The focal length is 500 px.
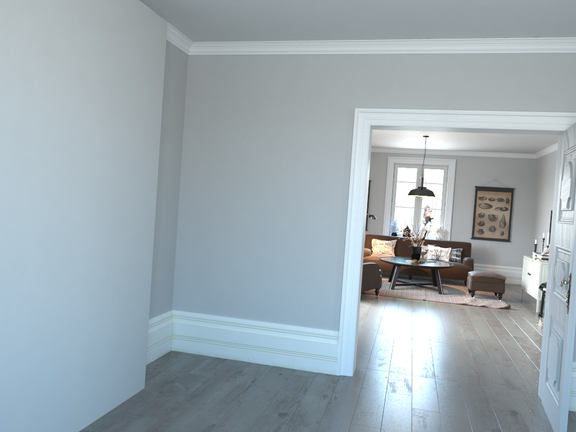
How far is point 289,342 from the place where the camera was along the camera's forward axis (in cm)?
421

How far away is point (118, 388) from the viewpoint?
3.24m

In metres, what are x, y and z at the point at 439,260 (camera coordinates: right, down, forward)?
(3.02, 0.95, 9.99)

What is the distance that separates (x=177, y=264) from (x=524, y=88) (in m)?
3.21

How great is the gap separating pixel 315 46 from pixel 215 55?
2.99 feet

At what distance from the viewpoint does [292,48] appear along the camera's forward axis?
4.20 metres

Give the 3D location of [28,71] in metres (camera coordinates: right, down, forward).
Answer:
(-1.20, -0.65, 2.31)

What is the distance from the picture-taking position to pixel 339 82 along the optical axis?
4138 mm

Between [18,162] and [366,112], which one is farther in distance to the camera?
[366,112]

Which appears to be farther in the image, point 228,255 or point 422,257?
point 422,257

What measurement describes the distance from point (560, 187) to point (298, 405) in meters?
2.49

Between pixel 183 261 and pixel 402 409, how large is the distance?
221 centimetres

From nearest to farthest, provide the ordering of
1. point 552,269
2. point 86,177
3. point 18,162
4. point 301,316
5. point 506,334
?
point 18,162 → point 86,177 → point 552,269 → point 301,316 → point 506,334

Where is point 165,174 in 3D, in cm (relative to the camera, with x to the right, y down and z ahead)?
(-104, -32, 421)

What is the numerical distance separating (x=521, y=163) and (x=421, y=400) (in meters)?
8.19

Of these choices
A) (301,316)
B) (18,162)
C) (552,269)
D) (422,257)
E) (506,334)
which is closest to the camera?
(18,162)

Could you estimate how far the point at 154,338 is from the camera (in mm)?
4143

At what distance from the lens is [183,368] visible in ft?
13.2

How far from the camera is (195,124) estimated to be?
175 inches

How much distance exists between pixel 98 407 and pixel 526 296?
7.99 metres

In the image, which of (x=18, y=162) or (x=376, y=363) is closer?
(x=18, y=162)

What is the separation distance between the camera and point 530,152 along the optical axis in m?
10.1

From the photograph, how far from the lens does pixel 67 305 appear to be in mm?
2693
